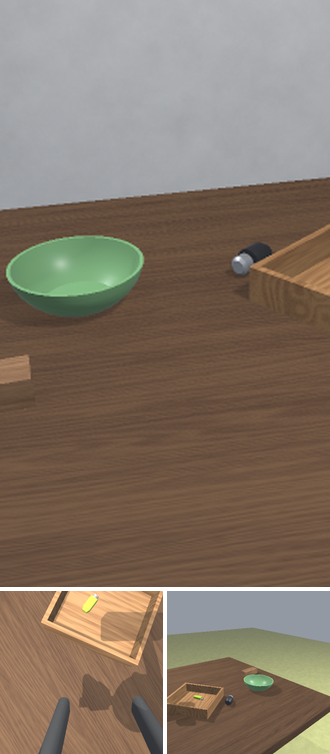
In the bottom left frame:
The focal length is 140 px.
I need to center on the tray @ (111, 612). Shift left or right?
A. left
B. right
B.
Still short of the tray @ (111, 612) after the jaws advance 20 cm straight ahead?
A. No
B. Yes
A.
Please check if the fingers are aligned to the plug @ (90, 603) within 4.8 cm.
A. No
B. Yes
A.
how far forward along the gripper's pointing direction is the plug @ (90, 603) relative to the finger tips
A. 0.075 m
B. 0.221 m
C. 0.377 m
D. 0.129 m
D.
